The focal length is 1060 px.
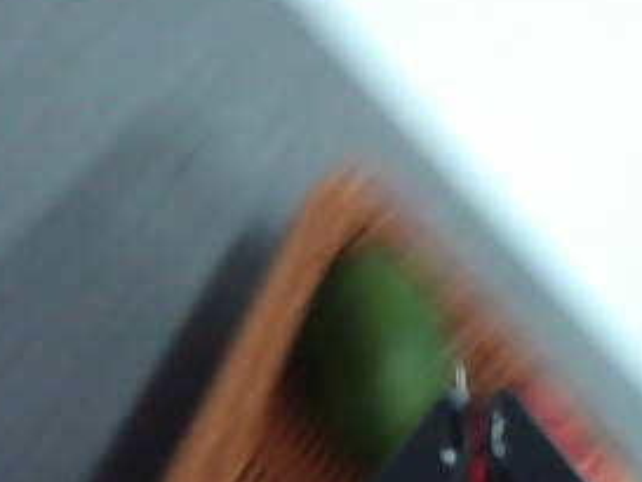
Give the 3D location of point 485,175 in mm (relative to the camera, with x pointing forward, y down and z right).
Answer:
(744, -46, 115)

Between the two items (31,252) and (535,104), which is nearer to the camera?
(31,252)

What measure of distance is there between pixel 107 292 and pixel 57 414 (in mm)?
56

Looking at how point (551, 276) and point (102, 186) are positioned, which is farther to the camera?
point (551, 276)

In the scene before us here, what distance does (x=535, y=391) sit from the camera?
1.397 ft

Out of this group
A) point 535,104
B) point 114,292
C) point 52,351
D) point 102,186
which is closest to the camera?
point 52,351

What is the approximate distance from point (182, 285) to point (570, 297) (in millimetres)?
429

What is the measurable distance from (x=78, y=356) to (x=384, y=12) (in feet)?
1.424

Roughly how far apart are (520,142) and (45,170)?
0.424 m

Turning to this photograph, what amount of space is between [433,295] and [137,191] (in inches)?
4.54

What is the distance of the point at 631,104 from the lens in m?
0.699

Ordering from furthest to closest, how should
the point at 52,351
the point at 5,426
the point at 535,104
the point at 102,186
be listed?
the point at 535,104
the point at 102,186
the point at 52,351
the point at 5,426

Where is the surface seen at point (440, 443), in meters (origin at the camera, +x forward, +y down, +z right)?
(0.111, 0.021, 0.012)

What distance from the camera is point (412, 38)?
28.11 inches

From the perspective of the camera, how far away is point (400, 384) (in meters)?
0.372

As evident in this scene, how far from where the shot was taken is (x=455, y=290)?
0.432 meters

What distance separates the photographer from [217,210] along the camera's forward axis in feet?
1.446

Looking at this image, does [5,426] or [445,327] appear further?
[445,327]

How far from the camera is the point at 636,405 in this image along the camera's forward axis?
2.391 ft

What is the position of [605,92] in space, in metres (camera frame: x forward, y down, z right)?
(0.701, -0.100, 0.191)

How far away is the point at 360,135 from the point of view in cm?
62.7

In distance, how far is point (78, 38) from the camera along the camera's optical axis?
443mm

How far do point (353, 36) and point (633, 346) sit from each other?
0.307 metres
